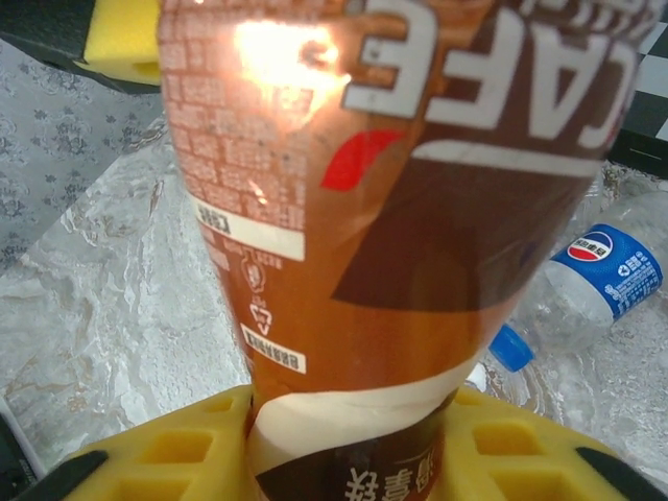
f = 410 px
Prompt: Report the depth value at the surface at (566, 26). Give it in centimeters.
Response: The depth is 4.2 cm.

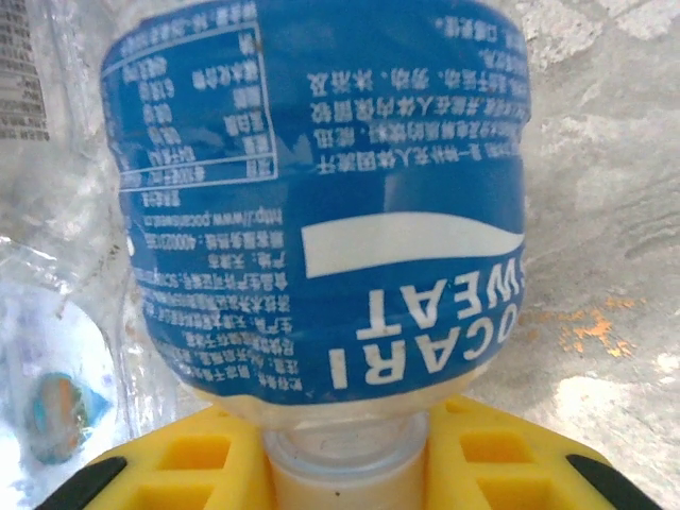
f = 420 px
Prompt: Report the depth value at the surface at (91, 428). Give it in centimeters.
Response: The depth is 14.0 cm.

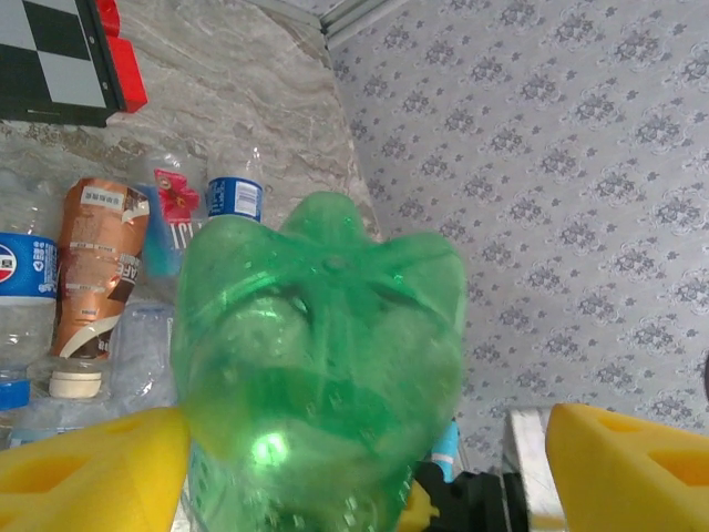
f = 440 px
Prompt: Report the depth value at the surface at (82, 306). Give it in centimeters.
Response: The depth is 31.8 cm.

